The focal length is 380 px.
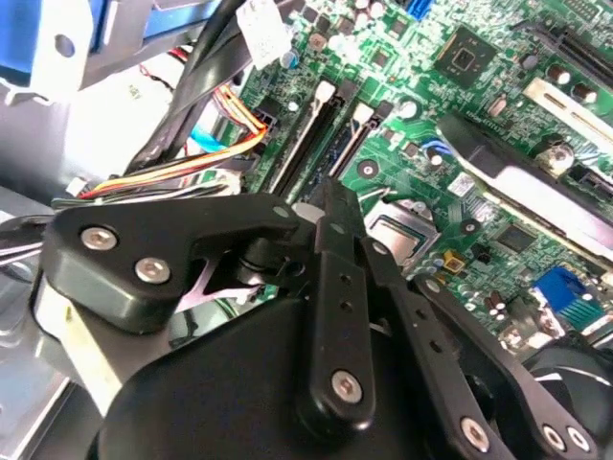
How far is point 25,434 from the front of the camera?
5.88 inches

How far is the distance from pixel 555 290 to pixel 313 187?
16.7 centimetres

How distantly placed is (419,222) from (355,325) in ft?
0.519

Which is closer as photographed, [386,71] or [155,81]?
[155,81]

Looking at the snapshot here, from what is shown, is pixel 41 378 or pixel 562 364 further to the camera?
pixel 562 364

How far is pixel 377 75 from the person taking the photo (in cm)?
18.7

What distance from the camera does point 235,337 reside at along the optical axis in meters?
0.073

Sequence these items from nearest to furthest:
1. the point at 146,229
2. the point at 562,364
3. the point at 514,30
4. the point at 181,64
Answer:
the point at 146,229 → the point at 181,64 → the point at 514,30 → the point at 562,364

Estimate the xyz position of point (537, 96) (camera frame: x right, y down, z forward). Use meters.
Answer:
(0.109, -0.061, 0.176)

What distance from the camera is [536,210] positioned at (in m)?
0.145

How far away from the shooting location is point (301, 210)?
14.0cm

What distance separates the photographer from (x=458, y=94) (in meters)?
0.190

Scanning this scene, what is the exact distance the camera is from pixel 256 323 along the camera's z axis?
0.079m

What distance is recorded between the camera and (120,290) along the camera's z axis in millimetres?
68

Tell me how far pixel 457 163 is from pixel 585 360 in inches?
4.80

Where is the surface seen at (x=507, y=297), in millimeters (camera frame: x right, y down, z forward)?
(141, 49, 263)

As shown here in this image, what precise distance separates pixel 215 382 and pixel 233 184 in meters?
0.149

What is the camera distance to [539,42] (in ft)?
0.569

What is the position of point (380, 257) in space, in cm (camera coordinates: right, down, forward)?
(2.5, 1.0, 12.6)

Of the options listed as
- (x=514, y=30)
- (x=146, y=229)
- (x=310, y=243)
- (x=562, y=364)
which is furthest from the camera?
(x=562, y=364)

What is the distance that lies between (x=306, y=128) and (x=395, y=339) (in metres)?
0.108

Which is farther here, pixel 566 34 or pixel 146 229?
pixel 566 34

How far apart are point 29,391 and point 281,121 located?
0.560 ft
